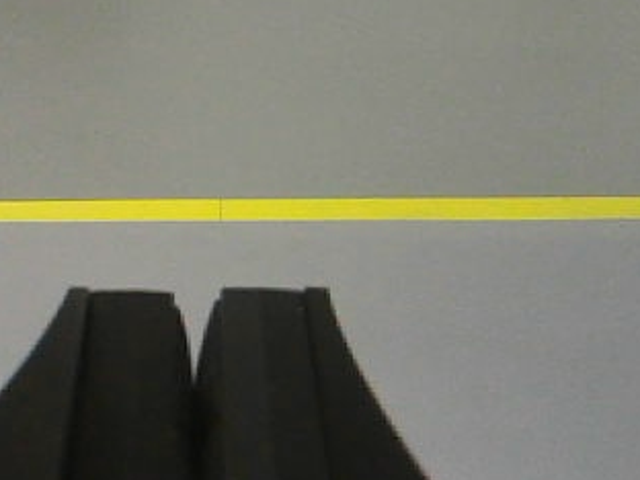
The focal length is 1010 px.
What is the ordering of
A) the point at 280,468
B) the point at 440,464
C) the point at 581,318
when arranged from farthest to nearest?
1. the point at 581,318
2. the point at 440,464
3. the point at 280,468

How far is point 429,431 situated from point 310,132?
0.65 metres

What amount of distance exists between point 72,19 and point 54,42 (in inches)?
4.23

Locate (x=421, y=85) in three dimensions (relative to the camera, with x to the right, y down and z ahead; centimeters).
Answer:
(18.7, -28.5, 187.6)

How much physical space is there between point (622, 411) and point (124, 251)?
0.69 metres

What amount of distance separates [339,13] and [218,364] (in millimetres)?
2054

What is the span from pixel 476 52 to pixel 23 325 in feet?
3.44

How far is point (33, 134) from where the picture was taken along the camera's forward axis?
1726 mm

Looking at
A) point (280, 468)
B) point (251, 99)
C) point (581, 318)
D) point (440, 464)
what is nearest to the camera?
point (280, 468)

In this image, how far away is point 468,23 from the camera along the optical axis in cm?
207.1

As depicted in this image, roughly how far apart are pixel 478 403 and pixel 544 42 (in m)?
0.95

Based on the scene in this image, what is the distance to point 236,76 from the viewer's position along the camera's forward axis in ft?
6.21

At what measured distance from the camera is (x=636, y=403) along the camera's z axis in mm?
1311

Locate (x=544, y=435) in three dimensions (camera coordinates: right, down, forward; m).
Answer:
(0.257, 0.223, 1.265)

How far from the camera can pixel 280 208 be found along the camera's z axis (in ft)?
5.20

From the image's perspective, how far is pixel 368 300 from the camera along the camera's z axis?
143.0cm

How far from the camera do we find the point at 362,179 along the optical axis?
164.7cm

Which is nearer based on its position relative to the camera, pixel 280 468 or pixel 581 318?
pixel 280 468

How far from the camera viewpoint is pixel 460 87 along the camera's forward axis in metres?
1.88

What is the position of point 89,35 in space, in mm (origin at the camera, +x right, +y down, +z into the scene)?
(-471, -415, 2010)

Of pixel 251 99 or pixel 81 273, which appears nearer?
pixel 81 273

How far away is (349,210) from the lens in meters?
1.59
